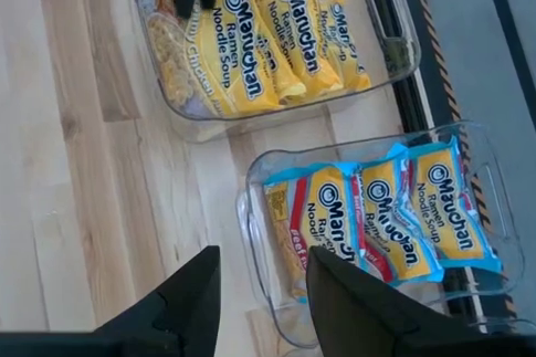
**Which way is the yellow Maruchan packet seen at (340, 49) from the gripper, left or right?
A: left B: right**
B

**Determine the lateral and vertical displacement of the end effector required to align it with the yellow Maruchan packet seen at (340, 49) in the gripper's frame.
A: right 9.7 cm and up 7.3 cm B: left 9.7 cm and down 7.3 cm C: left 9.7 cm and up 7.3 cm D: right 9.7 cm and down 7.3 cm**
A

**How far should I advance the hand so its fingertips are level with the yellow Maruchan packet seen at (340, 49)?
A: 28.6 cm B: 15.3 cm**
A

